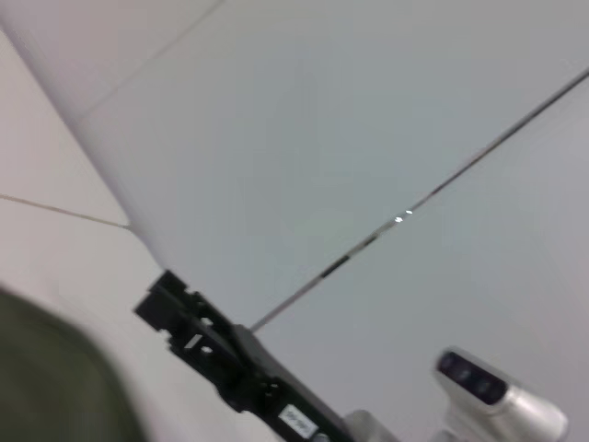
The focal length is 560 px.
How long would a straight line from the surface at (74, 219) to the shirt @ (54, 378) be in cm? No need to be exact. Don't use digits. Twenty-six centimetres.
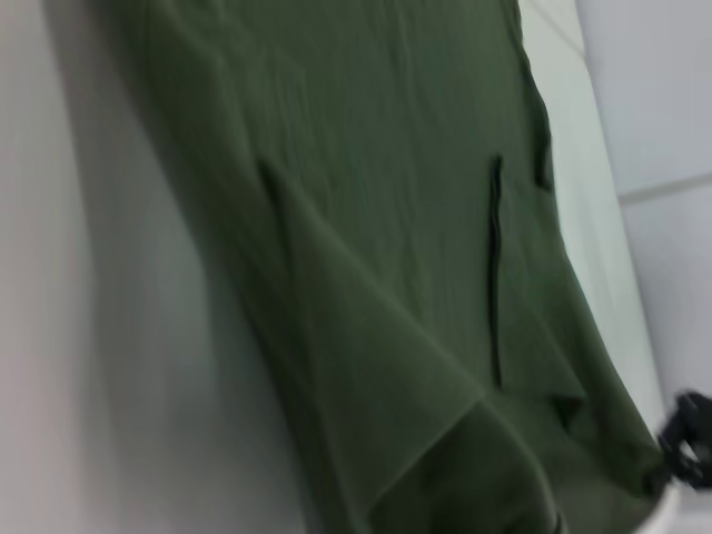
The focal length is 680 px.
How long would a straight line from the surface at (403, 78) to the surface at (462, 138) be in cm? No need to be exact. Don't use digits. Eight centimetres.
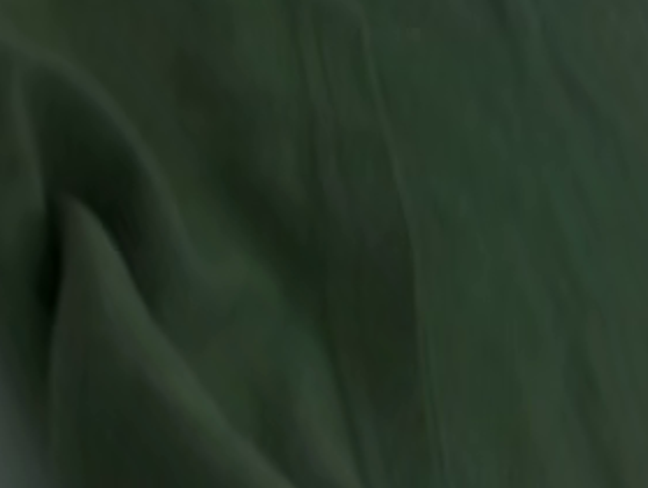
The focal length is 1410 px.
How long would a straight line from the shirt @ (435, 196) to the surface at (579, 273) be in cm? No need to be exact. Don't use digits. Six centimetres.
